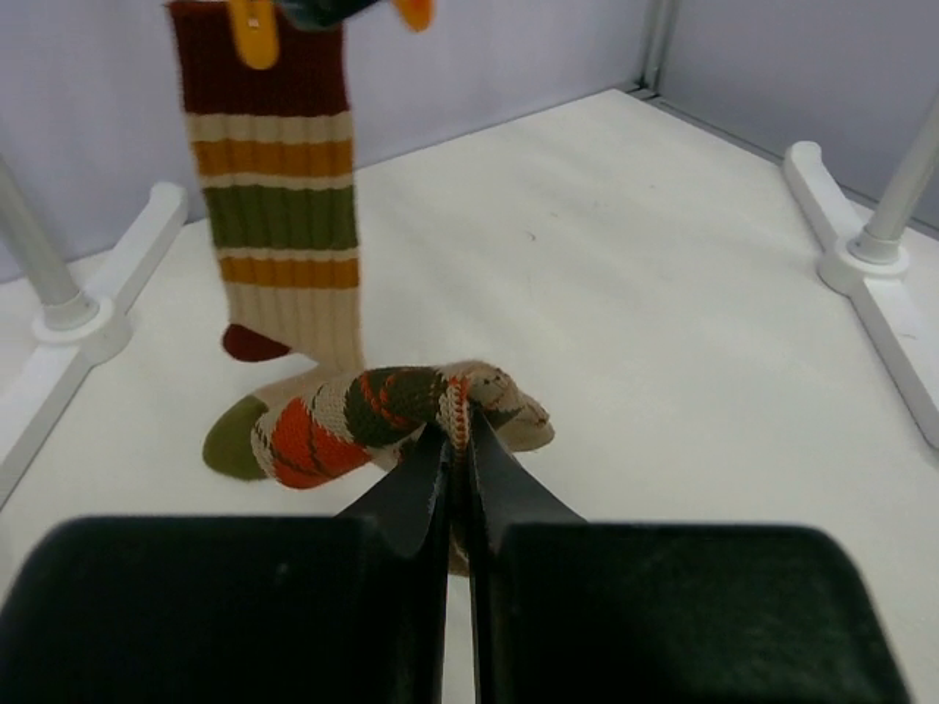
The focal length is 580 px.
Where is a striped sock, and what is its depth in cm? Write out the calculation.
Position in the image: (282, 192)
Edge pixels: (201, 192), (353, 175)
Size in pixels = sqrt((353 - 201)^2 + (192 - 175)^2) = 153 px
Actual size ≈ 6.6 cm
Distance from the camera = focal length * actual size / size in pixels = 580 * 6.6 / 153 = 25.0 cm
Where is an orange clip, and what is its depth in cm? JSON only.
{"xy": [253, 30], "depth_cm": 20.6}
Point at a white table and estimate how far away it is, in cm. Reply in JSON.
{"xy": [660, 294], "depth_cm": 45.5}
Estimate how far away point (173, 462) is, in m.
0.351
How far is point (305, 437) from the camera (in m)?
0.156
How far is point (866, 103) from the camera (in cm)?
59.7
